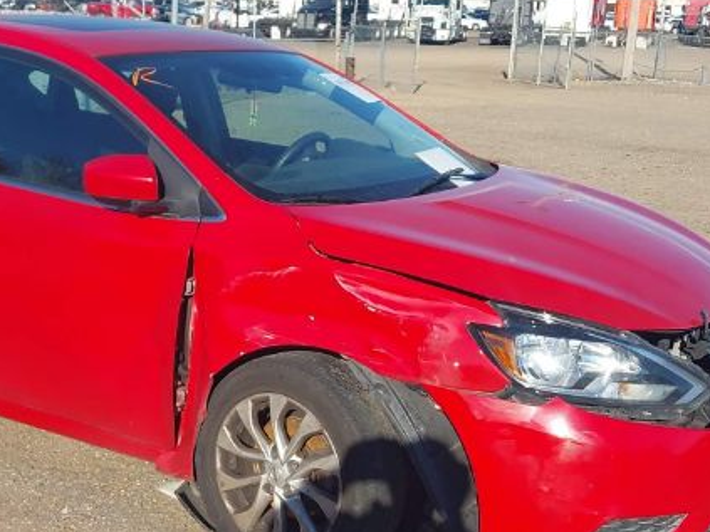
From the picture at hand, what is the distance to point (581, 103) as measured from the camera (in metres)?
25.5

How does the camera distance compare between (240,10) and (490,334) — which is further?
(240,10)

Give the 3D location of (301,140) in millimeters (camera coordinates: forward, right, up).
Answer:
(4434, -198, 461)

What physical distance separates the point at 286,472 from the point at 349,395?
0.36 metres

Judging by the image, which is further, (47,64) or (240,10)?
(240,10)

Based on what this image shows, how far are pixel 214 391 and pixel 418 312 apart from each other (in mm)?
758

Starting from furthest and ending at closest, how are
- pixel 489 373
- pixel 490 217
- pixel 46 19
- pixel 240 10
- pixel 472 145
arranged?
pixel 240 10 > pixel 472 145 > pixel 46 19 > pixel 490 217 > pixel 489 373

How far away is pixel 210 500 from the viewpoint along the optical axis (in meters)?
3.80

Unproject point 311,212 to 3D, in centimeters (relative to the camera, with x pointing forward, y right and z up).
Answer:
(375, -14, 17)

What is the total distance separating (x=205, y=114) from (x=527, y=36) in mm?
39925

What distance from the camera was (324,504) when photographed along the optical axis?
11.7ft

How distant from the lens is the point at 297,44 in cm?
4055

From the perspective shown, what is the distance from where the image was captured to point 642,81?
3381 centimetres

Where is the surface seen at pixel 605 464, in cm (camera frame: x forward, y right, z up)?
(327, 67, -53)

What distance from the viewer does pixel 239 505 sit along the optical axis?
3.75 meters

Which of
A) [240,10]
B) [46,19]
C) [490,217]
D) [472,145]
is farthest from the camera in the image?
[240,10]

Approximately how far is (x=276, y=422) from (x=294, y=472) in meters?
0.16

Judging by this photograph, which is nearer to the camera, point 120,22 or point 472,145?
point 120,22

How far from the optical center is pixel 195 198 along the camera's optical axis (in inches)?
150

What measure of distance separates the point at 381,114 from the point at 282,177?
3.57ft

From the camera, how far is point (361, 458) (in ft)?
11.3

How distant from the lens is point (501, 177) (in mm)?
4775

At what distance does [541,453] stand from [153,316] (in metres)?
1.29
